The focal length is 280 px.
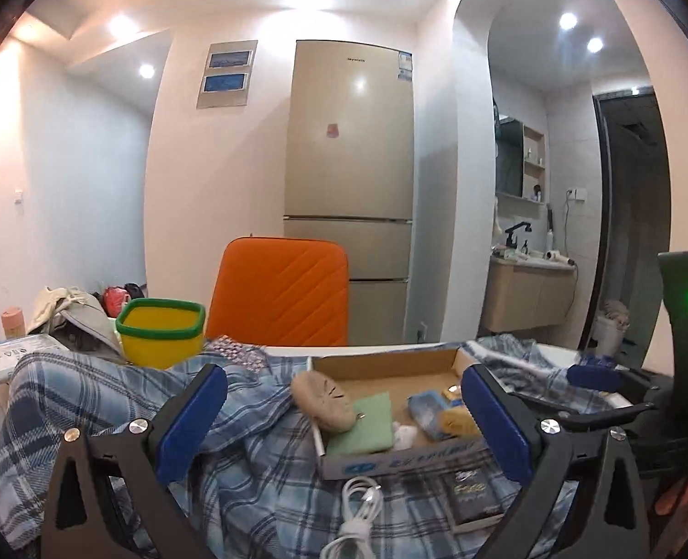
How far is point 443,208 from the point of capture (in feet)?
4.427

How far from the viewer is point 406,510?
0.178m

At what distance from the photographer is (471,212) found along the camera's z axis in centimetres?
124.4

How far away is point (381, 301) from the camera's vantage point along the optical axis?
1.180 m

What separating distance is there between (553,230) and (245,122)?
7.603 ft

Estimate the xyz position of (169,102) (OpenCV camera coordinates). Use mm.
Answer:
(-1093, -1111, 1243)

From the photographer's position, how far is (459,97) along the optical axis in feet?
3.634

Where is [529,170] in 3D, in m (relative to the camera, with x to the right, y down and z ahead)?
(1.402, -0.835, 1.676)

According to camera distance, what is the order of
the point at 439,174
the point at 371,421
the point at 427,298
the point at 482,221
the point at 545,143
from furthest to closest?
the point at 545,143 → the point at 427,298 → the point at 439,174 → the point at 482,221 → the point at 371,421

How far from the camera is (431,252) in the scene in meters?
1.502

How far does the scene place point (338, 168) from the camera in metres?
1.033

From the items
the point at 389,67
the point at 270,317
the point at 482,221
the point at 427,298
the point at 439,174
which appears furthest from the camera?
the point at 427,298

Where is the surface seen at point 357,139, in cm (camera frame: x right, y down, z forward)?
(5.5, -55.5, 102.0)

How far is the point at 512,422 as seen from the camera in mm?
68

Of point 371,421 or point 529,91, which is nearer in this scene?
point 371,421

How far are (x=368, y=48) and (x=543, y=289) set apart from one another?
1615mm

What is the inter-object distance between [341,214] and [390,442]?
3.075 feet

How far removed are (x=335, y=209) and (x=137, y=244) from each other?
9.706ft

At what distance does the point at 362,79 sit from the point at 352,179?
458 millimetres

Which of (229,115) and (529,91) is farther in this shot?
(529,91)

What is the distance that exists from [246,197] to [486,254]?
4.351ft

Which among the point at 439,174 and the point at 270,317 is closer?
the point at 270,317

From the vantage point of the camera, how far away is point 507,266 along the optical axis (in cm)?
132.1
